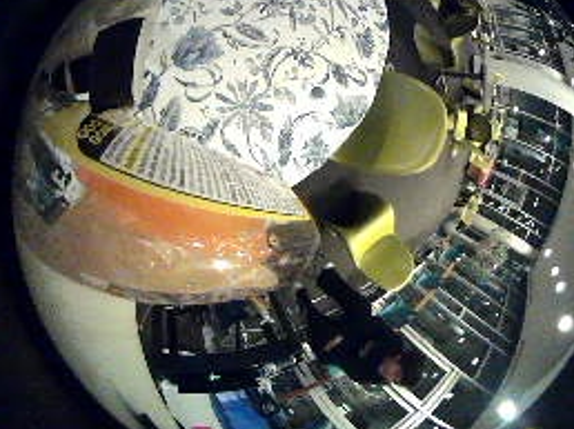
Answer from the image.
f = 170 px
Given 0.22 meters, is the spot at 330,123 nearer the camera than that?
[A] Yes
[B] No
[B]
Camera-to-spot at 314,114 range?
[A] 0.4 meters
[B] 0.2 meters
[C] 0.3 meters
[C]
Ranking the spot at 452,181 and the spot at 437,87 by distance from the camera, which comes out farther?
[A] the spot at 437,87
[B] the spot at 452,181
[B]
The spot at 432,223 — depth?
[A] 2.9 meters
[B] 11.4 meters
[C] 5.8 meters
[A]
From where this photo was taken, how far away is the spot at 434,292?
[A] 2.7 meters
[B] 1.5 meters
[C] 4.7 meters
[A]
What's the straight distance from the spot at 437,87 over to the spot at 452,181?
[A] 2.4 meters
[B] 3.7 meters
[A]
